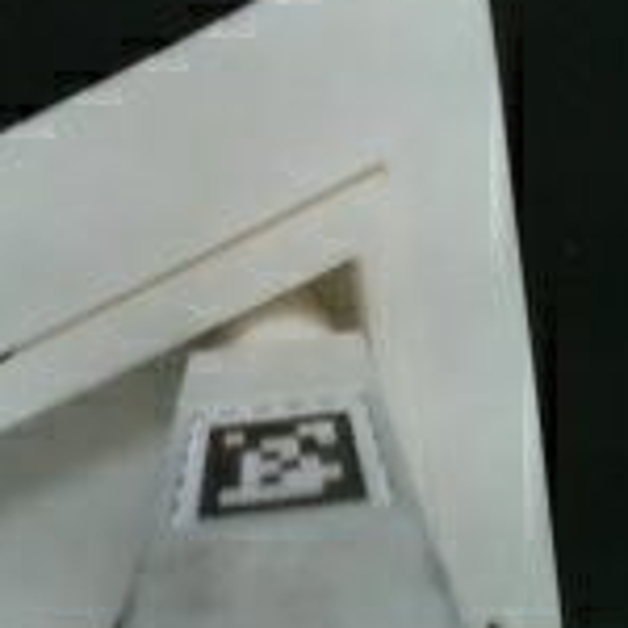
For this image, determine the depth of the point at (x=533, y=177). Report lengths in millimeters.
152 mm

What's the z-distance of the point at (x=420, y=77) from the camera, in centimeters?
11.9 cm

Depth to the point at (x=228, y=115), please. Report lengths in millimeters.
116 mm

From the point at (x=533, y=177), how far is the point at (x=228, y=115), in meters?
0.073 m

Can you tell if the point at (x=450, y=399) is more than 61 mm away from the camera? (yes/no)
yes

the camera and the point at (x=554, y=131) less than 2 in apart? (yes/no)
no

